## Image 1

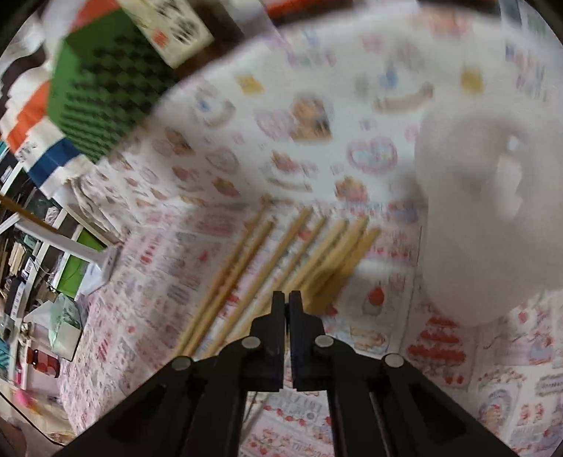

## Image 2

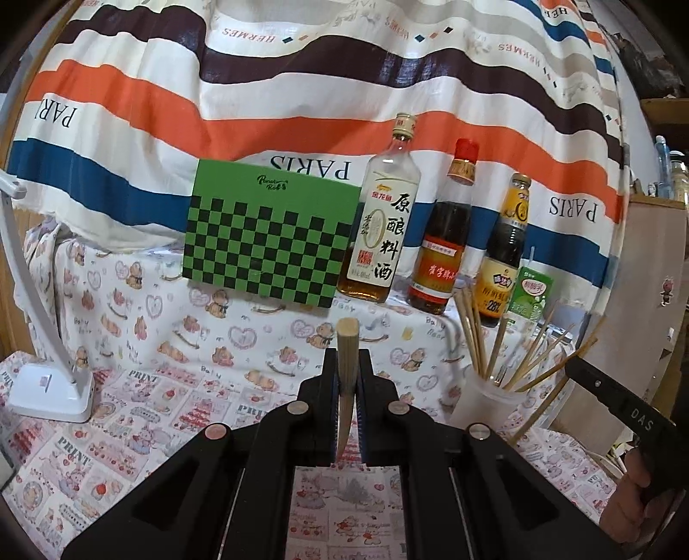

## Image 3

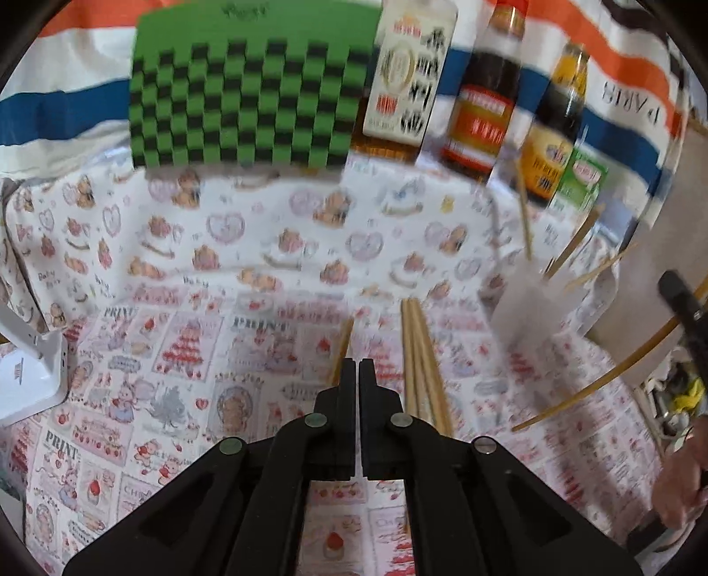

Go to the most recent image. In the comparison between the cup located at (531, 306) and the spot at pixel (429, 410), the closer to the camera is the spot at pixel (429, 410).
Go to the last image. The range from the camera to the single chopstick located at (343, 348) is 24.2 cm.
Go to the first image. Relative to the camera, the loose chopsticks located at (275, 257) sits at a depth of 18.9 cm.
